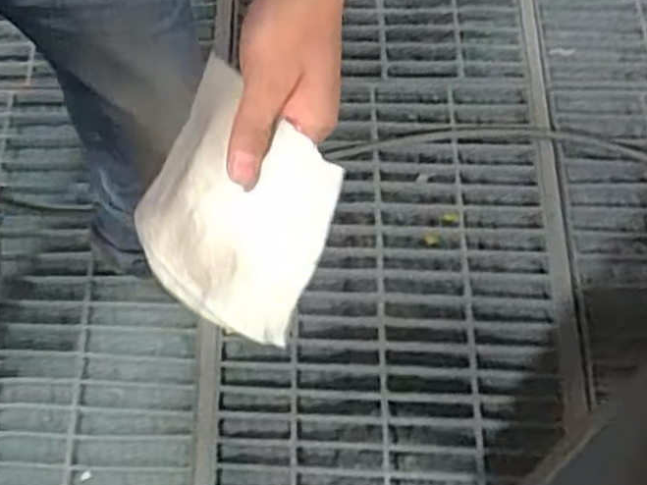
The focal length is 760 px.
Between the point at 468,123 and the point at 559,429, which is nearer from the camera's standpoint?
the point at 559,429

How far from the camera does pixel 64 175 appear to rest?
1.291 meters

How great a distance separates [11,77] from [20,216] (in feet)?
0.936

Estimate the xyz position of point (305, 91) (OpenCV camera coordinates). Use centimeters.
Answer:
(-1.0, -7.6, 38.8)

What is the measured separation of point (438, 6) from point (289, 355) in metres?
0.737

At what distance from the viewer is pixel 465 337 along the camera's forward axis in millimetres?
1244

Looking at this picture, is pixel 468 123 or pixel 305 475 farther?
pixel 468 123

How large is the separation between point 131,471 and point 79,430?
0.103 meters

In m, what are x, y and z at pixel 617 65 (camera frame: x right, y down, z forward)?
(0.538, -0.329, 1.502)

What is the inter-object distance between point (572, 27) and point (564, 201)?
0.431 m

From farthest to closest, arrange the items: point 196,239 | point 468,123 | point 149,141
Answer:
point 468,123 → point 149,141 → point 196,239

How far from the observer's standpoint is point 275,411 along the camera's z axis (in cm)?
115.5

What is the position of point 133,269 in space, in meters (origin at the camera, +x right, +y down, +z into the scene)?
(-0.276, 0.039, 1.063)

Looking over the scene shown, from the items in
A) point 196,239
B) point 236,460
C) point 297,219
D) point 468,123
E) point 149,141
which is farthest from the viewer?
point 468,123

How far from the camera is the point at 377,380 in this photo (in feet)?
3.935

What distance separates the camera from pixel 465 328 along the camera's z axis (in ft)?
4.103

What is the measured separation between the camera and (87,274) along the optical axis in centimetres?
120.9

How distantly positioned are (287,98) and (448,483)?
0.904 metres

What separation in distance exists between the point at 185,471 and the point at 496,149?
760mm

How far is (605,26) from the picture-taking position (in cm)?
153.7

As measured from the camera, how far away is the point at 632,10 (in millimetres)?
1522

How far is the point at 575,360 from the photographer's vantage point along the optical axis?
4.053 feet

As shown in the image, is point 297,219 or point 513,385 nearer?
point 297,219
